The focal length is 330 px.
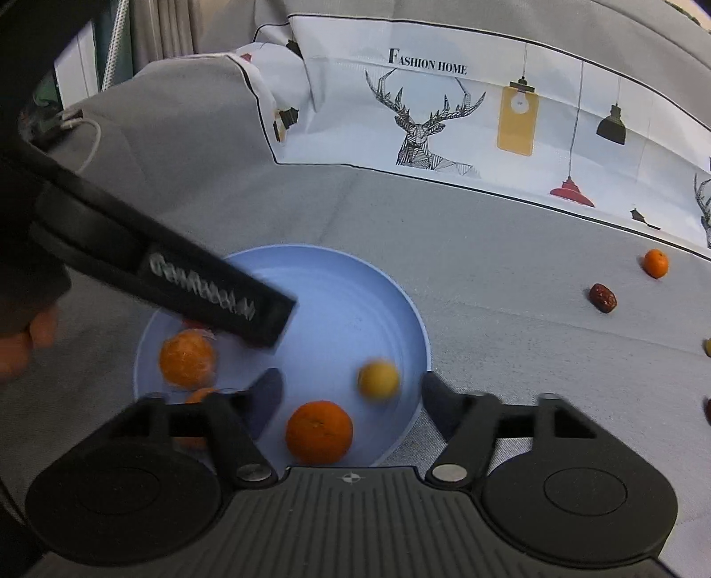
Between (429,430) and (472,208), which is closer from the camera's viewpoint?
(429,430)

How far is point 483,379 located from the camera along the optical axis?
222 millimetres

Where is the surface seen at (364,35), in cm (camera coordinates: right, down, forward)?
(2.0, -43.0, 42.0)

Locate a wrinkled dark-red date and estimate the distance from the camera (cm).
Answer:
(602, 298), 26.3 cm

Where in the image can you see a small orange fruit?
(656,263)

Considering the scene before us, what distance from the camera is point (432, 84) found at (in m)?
0.445

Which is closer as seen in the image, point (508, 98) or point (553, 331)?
point (553, 331)

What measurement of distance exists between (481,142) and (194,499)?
54.9 cm

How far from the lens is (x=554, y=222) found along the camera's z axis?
0.367 m

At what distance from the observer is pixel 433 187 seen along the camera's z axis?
0.407 m

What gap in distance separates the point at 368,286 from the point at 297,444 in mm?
132

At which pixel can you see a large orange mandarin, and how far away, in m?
(319, 432), 0.168 m

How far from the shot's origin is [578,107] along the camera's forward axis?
373 mm

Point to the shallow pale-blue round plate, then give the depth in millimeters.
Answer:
(338, 285), 265 millimeters

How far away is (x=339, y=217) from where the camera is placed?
1.168 feet

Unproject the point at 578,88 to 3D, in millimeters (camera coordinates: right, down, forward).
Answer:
(360, -333, 356)

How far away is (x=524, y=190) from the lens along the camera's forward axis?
0.416 m

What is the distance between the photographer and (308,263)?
0.276 m

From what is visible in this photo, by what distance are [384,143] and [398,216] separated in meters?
0.194

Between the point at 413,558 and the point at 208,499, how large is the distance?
1.40 inches

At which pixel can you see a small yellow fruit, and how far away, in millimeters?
(378, 379), 199 millimeters

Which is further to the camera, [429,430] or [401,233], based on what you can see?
[401,233]
